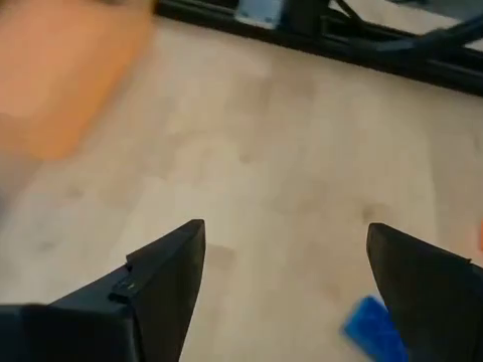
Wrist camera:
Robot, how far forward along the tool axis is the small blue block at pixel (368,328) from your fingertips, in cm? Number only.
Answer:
9.1
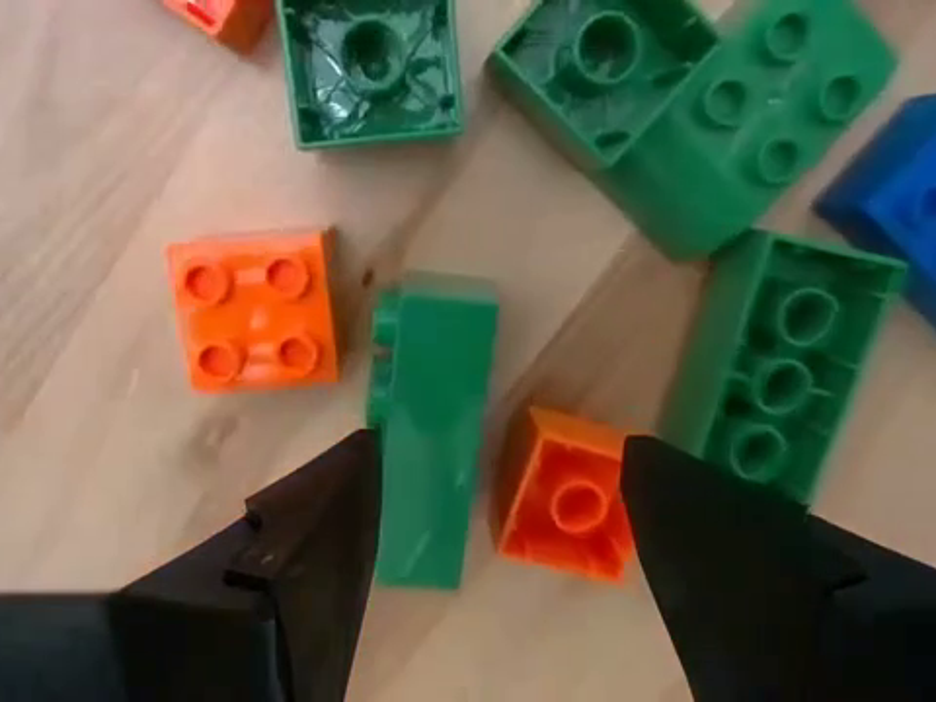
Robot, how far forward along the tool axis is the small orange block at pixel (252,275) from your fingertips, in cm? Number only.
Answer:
2.7
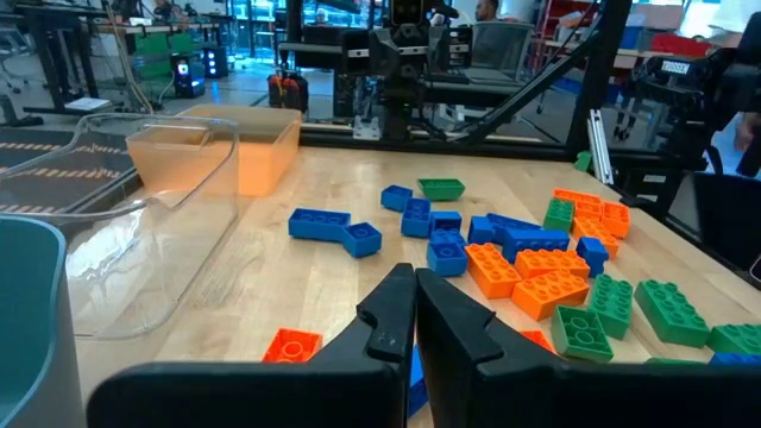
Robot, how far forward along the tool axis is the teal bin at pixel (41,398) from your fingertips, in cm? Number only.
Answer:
2.6
